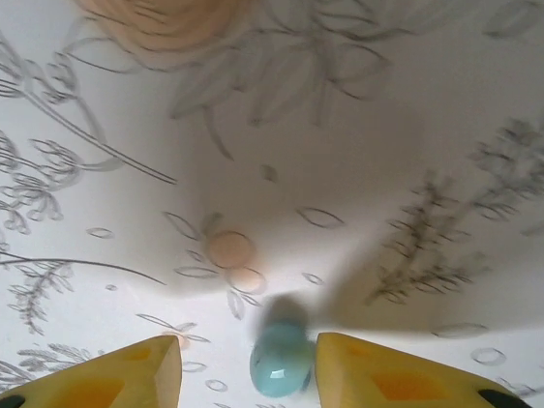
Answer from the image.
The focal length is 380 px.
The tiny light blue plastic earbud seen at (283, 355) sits 0.4 inches from the gripper's fingertips.
